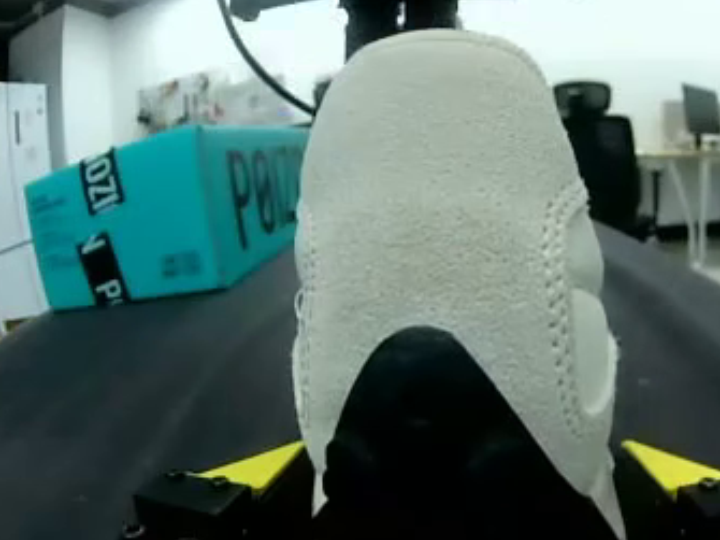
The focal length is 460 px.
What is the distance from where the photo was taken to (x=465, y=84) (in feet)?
0.284

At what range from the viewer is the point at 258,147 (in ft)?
1.716

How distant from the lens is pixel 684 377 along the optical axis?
15.0 centimetres

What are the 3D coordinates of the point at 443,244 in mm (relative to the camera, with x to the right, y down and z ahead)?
(16, -5, 84)

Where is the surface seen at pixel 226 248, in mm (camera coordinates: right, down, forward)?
(-133, -21, 436)

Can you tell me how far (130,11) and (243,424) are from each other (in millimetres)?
4228

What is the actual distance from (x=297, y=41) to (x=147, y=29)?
144.7cm

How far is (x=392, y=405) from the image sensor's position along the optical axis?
80mm

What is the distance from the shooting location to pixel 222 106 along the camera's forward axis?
310.9 centimetres

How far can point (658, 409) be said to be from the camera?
13.6 cm

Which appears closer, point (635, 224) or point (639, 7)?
point (635, 224)

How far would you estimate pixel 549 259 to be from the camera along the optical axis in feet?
0.264

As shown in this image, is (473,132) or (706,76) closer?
(473,132)

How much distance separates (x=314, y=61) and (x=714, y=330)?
316.5 centimetres

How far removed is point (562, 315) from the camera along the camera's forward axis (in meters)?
0.079

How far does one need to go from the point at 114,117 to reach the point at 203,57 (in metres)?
0.955

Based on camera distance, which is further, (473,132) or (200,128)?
(200,128)
